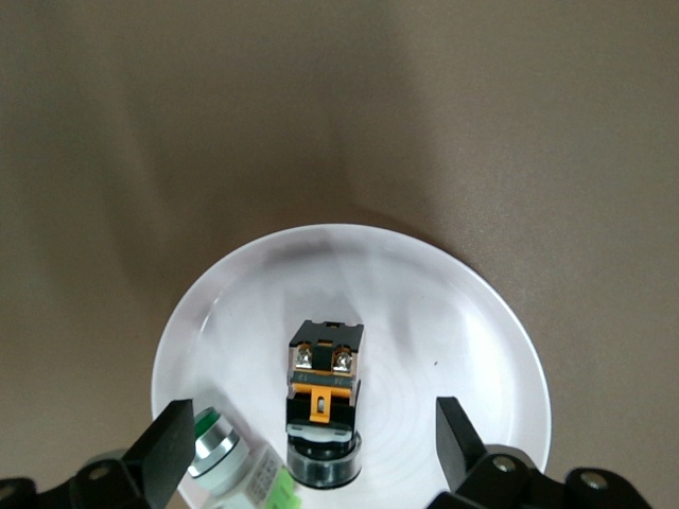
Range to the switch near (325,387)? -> about 6.6 inches
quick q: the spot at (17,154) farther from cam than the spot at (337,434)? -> yes
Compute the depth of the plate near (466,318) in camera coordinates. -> about 7.3 inches
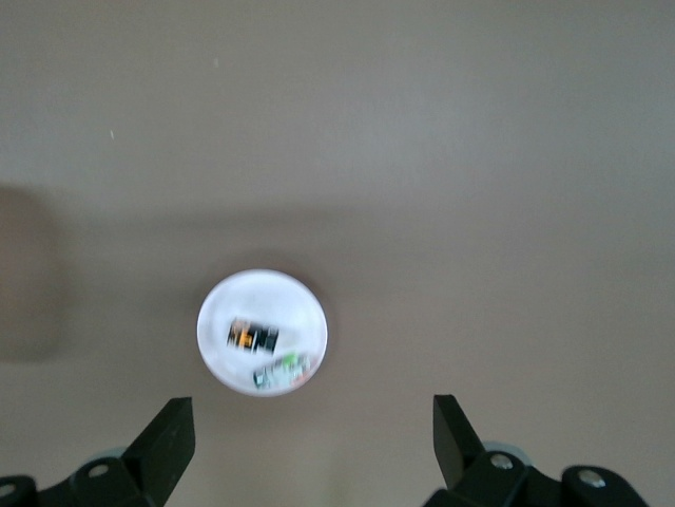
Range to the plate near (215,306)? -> about 22.9 inches
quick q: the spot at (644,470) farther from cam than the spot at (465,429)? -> yes
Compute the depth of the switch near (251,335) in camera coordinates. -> about 22.2 inches
